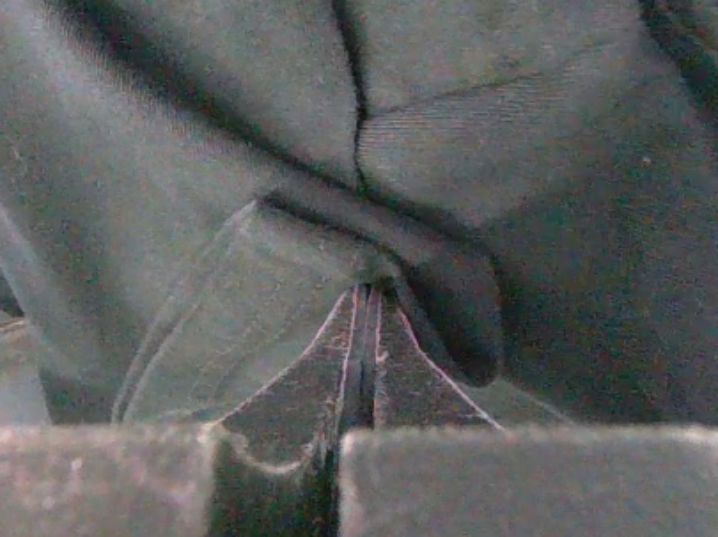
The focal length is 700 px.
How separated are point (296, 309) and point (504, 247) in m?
0.051

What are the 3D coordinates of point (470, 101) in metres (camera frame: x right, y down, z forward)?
(0.018, -0.028, 0.113)

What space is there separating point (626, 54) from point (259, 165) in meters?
0.074

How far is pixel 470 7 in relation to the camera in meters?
0.107

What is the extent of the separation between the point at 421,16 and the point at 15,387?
207 millimetres

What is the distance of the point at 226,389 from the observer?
0.615ft

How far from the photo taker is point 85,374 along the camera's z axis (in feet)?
0.733

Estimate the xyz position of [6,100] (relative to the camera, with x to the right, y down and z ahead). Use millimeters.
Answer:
(-83, -40, 166)

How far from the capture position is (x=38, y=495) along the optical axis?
3.4cm

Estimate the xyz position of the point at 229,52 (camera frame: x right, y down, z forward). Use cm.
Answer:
(-2.4, -4.1, 13.0)

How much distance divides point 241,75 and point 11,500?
109 mm

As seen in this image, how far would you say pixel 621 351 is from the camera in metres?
0.125

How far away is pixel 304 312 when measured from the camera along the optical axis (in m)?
0.156

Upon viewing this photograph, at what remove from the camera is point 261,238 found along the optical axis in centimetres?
14.9

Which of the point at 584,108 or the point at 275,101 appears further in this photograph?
the point at 275,101

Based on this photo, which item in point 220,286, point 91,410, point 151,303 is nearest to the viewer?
point 220,286

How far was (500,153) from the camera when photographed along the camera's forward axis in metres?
0.113

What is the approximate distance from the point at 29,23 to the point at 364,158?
78 mm

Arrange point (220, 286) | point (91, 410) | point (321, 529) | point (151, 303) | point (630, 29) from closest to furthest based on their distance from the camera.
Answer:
point (321, 529)
point (630, 29)
point (220, 286)
point (151, 303)
point (91, 410)

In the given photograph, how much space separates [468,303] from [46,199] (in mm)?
115

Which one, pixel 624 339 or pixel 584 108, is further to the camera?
pixel 624 339

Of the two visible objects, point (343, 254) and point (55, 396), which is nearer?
point (343, 254)

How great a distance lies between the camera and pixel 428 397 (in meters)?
0.091
